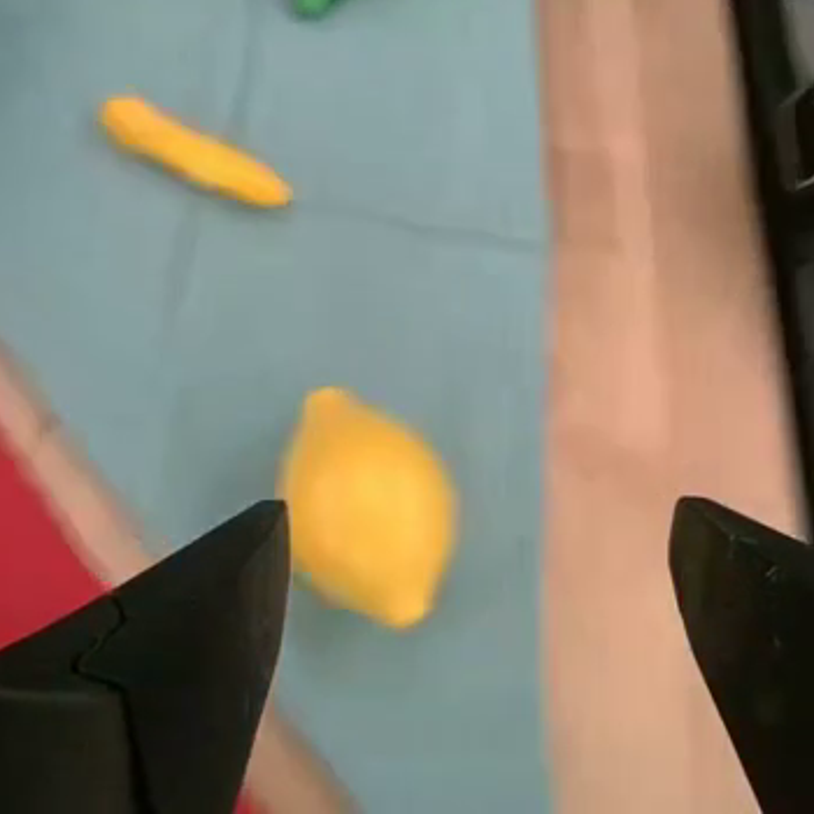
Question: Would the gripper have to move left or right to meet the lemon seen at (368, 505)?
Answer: left

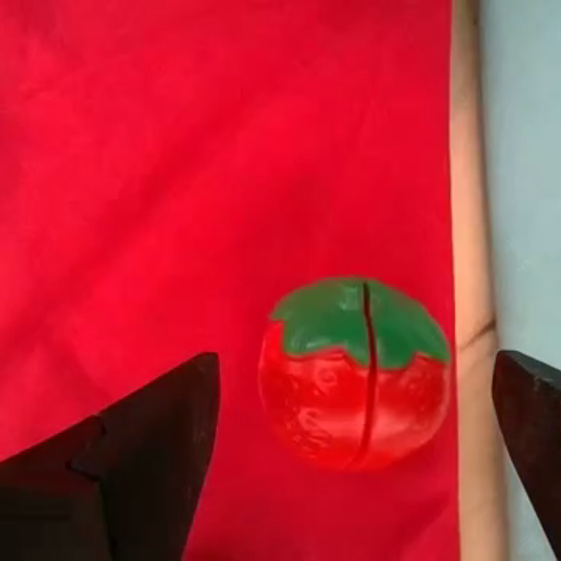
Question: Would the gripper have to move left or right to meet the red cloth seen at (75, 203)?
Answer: left

